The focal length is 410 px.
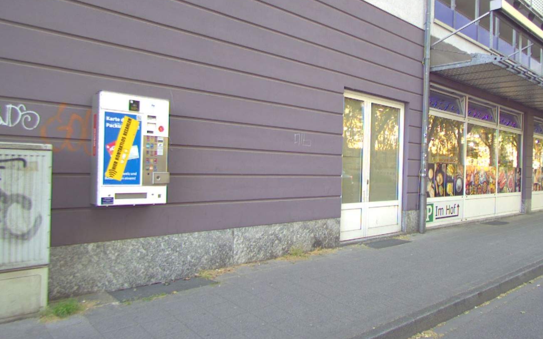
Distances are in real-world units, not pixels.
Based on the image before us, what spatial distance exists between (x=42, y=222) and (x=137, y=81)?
1624 mm

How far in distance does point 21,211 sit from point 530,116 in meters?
13.2

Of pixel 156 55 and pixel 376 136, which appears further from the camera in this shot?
pixel 376 136

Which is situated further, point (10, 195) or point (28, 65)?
point (28, 65)

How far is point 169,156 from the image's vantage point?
4.58m

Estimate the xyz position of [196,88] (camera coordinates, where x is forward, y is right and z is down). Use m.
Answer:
(4.80, -0.85, -0.90)

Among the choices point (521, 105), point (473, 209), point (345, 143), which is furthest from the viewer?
point (521, 105)

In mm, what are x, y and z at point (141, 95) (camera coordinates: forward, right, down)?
(4366, -1337, -741)

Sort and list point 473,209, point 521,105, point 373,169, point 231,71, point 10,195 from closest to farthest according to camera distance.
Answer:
point 10,195 < point 231,71 < point 373,169 < point 473,209 < point 521,105

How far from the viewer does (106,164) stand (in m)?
3.91

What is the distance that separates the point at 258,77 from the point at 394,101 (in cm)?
332

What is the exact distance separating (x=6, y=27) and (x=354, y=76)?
4695mm

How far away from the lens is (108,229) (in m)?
4.21

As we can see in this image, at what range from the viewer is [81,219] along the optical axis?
4.03m

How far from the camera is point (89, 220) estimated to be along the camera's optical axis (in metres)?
4.09

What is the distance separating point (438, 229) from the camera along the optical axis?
26.8ft

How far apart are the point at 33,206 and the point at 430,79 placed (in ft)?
23.4

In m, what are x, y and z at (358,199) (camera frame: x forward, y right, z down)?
(7.00, 1.49, 0.50)

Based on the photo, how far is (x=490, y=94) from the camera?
398 inches

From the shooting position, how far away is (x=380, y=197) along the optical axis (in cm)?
742

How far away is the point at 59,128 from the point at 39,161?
49 centimetres

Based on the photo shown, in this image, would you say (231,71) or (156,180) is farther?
(231,71)

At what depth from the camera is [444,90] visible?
30.0ft
